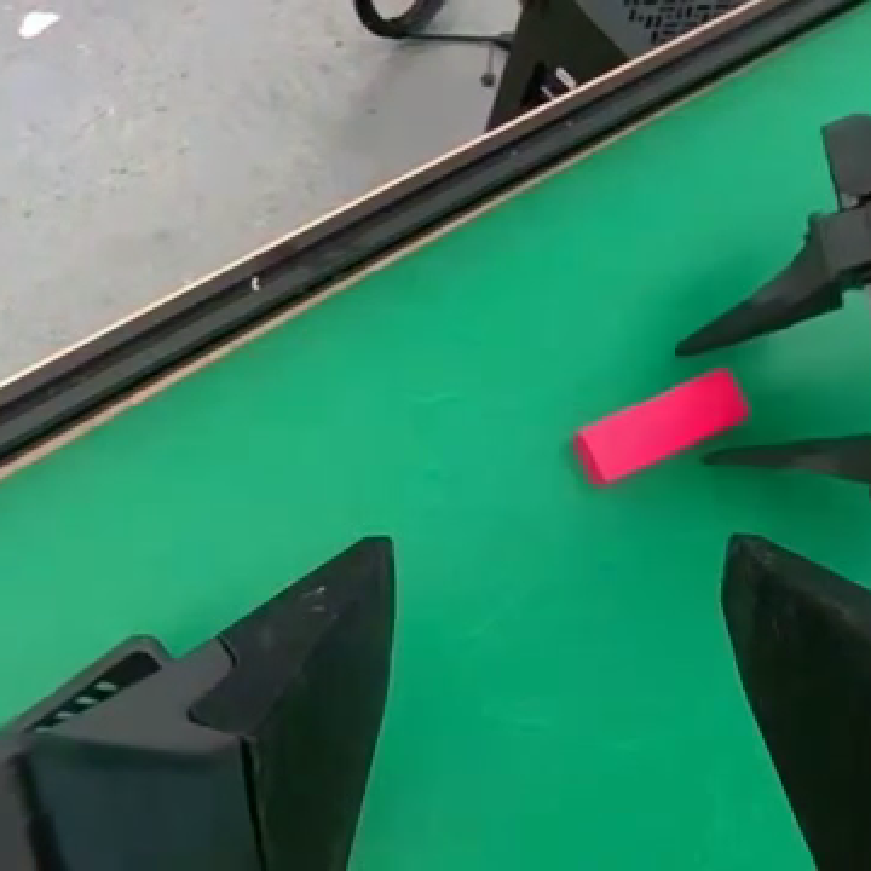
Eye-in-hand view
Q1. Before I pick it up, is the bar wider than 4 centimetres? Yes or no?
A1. No.

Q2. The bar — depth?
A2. 33.0 centimetres.

